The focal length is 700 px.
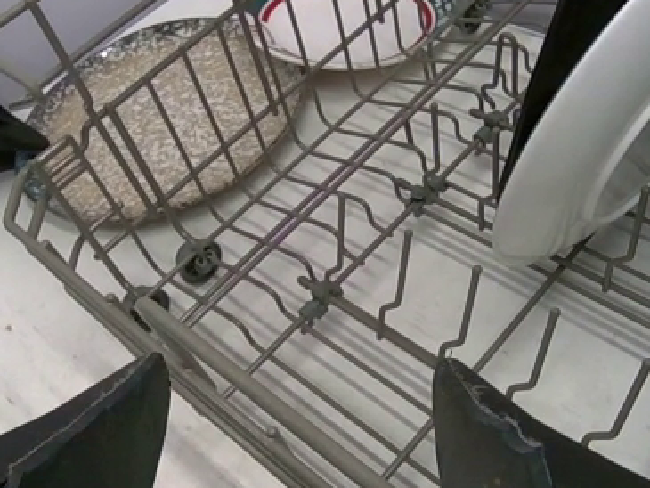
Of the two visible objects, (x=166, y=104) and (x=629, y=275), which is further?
(x=166, y=104)

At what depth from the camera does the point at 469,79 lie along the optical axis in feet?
1.962

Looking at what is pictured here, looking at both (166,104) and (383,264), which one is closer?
(383,264)

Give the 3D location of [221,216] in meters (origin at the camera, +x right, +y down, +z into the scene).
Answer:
(-0.082, -0.021, 0.560)

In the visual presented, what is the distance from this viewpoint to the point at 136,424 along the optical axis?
0.123 metres

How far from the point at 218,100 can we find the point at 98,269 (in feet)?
0.652

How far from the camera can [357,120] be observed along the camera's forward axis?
60.1 centimetres

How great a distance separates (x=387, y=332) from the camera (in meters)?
0.449

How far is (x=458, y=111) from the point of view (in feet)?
1.892

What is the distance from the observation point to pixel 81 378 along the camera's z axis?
1.591 feet

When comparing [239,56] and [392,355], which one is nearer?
[392,355]

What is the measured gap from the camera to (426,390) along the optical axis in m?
0.421

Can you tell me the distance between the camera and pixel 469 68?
60.5 centimetres

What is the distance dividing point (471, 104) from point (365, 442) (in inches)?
11.90

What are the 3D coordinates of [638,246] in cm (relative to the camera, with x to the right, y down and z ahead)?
(20.6, 0.2, 45.6)

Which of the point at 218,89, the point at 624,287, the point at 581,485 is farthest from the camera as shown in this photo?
the point at 218,89

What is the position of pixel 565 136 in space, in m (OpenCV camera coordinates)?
(0.098, -0.044, 0.288)

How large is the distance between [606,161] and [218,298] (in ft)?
0.778

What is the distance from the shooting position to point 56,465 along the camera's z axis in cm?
8.8

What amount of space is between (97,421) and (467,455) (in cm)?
5.9

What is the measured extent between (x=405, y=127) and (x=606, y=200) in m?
0.216

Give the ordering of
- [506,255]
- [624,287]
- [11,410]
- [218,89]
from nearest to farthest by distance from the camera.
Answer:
[506,255]
[624,287]
[11,410]
[218,89]

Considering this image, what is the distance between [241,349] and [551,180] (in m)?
0.246
